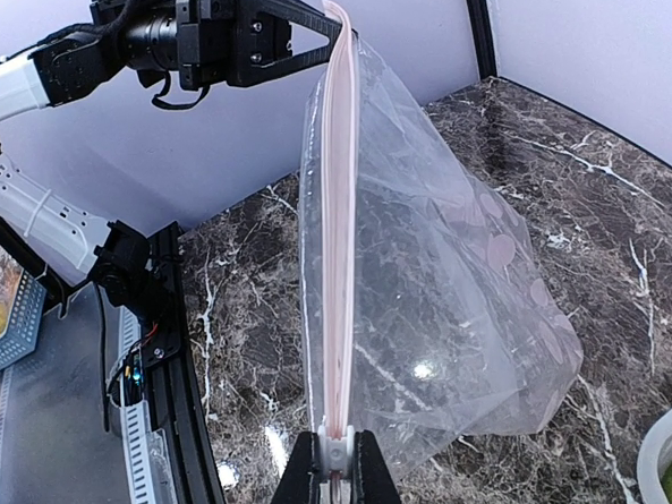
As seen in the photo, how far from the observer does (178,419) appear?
40.6 centimetres

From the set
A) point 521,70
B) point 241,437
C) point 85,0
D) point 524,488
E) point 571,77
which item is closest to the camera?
point 524,488

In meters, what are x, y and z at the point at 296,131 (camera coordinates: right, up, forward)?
(-0.072, 0.219, 0.685)

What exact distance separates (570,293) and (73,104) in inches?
29.01

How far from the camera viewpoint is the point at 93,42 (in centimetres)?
23.0

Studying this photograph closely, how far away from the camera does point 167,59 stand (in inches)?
9.76

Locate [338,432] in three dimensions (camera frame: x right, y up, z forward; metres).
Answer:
(0.001, -0.046, 0.092)

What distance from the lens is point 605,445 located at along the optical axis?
0.251 metres

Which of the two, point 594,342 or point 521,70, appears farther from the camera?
point 521,70

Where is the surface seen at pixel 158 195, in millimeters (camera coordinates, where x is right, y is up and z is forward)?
(-321, 102, 646)

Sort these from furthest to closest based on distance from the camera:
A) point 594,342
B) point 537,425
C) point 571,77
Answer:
point 571,77 → point 594,342 → point 537,425

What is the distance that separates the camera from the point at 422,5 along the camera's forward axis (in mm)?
618

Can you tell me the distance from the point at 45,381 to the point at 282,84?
2.200 ft

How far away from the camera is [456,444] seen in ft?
1.000

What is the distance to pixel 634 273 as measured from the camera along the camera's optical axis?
0.341 metres

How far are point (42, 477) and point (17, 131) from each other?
54.3 cm

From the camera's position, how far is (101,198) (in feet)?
1.970

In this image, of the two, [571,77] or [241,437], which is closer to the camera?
[241,437]

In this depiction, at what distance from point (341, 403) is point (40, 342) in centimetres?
78.7

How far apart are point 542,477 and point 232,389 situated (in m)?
0.334

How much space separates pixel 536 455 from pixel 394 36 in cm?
68.4

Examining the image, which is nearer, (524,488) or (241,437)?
(524,488)

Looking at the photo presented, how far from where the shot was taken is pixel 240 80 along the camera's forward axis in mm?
232
